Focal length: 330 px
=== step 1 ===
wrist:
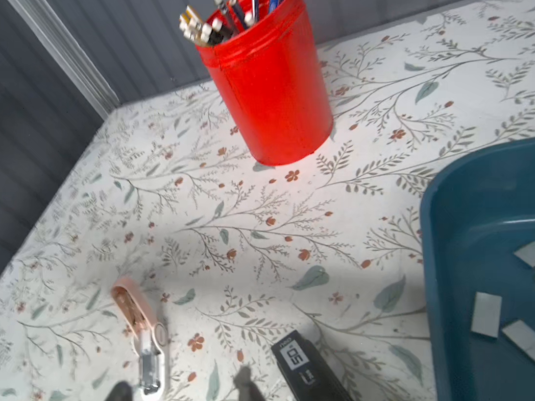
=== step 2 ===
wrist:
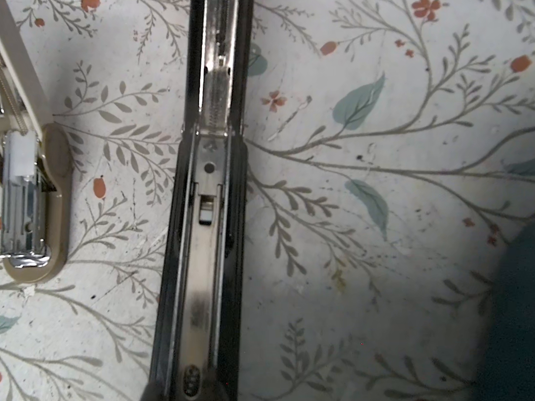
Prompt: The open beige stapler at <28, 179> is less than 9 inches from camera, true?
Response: yes

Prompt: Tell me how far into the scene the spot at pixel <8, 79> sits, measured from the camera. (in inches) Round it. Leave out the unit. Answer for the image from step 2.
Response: 4

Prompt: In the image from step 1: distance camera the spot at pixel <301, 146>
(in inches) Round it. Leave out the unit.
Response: 16

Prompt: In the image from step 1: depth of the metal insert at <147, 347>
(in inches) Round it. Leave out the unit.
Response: 12

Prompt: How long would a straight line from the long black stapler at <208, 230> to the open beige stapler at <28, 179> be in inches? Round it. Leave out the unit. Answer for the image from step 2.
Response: 3

